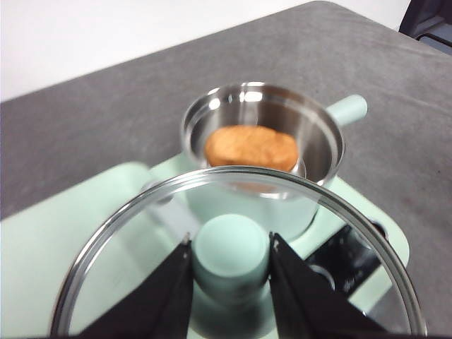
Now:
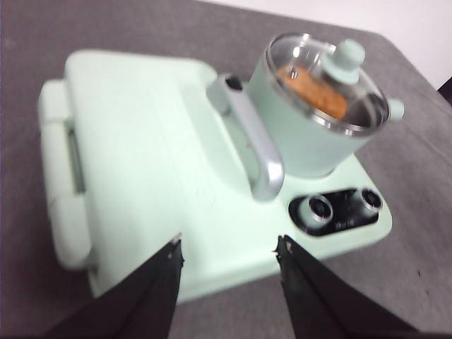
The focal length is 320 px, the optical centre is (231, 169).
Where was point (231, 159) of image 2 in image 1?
hidden
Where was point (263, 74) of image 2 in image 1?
[190, 162]
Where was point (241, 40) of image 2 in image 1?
[177, 87]
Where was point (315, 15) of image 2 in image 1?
[244, 16]
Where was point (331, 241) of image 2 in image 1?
hidden
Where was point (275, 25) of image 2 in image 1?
[207, 50]
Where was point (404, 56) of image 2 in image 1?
[352, 11]
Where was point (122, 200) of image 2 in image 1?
out of view
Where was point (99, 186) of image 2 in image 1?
out of view
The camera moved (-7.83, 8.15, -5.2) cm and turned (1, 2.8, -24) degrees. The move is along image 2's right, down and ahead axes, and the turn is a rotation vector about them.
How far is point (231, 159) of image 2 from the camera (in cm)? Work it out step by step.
Same point in image 1: hidden, so can't triangulate
Estimated depth ≈ 30.7 cm
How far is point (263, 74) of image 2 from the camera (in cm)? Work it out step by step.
Same point in image 1: (190, 162)
Lens distortion: small
Corrected for the turn = (190, 162) rotated by (-1, -2.8, 24) degrees = (180, 148)
Parallax in x = 180 − 263 = -83 px
Pixels from centre = 180 − 231 = -51 px
Depth = (focal length × move right − pixels from centre × move ahead) ÷ parallax = (320 × (-7.83) − (-51) × (-5.2)) ÷ (-83) = (-2505.6 − 265.2) ÷ (-83) = -2770.8 ÷ (-83) = 33.4 cm
